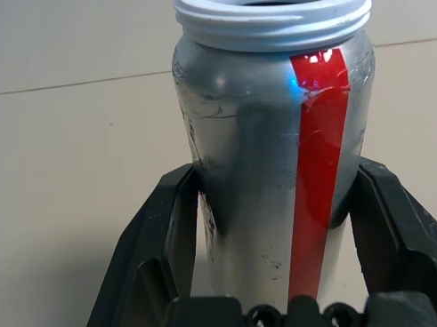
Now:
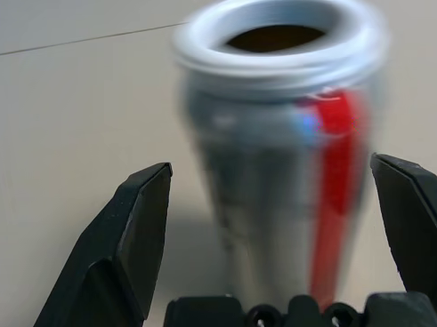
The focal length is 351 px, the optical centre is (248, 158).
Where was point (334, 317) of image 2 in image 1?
on the gripper
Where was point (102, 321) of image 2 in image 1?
on the gripper
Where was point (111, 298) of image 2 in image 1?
on the gripper
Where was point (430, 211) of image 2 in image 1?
on the gripper
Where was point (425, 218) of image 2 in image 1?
on the gripper
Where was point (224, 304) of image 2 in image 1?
on the gripper
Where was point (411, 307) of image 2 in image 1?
on the gripper
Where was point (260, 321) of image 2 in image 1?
on the gripper
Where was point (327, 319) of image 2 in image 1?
on the gripper
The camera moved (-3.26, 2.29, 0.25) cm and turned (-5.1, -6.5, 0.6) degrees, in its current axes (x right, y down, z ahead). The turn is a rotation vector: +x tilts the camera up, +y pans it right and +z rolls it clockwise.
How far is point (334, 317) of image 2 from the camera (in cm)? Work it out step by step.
Match in image 1: it moves with the camera, so can't triangulate
Depth by eye ≈ 6.3 cm
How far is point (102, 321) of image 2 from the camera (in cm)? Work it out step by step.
Match in image 1: it moves with the camera, so can't triangulate
Depth by eye ≈ 7.8 cm
